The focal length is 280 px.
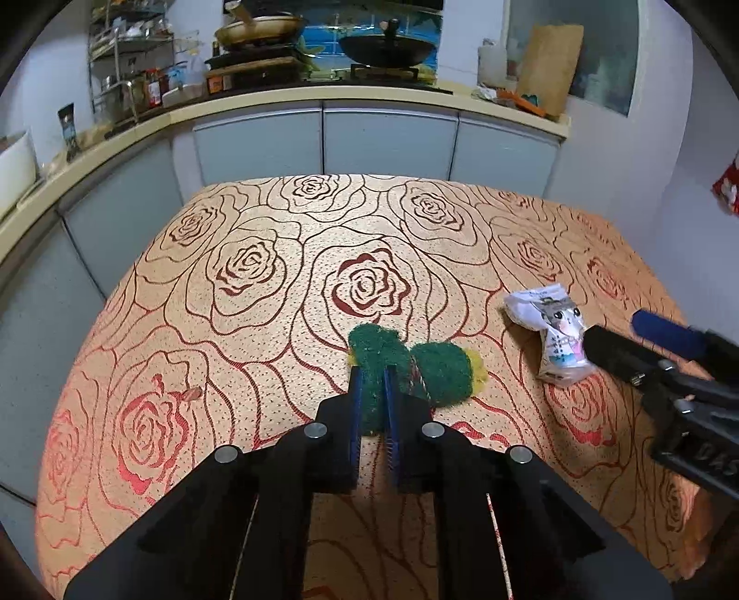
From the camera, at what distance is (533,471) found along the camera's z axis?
0.057 m

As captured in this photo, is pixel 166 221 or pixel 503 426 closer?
pixel 503 426

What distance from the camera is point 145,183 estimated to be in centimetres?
48.5

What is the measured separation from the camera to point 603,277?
23.2 cm

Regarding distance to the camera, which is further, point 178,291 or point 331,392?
point 178,291

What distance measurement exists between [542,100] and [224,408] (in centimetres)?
109.0

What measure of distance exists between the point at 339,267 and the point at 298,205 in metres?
0.117

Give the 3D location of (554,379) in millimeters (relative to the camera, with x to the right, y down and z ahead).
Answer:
(112, 44, 142)

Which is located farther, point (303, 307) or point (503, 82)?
point (503, 82)

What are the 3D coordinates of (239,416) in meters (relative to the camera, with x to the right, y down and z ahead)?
(-0.067, 0.057, 0.130)

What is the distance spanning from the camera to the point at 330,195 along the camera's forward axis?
0.976 ft

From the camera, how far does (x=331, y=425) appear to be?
0.080 metres

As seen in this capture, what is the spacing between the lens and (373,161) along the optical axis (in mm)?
704

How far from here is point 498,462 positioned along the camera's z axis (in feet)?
0.221

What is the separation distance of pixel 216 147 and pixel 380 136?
44.7 centimetres

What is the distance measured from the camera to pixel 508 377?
0.501ft

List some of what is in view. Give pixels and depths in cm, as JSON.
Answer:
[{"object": "packet", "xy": [552, 337], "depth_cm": 13.5}, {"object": "rose-patterned tablecloth", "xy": [259, 286], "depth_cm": 19.5}]

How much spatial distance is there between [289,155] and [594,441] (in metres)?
0.809
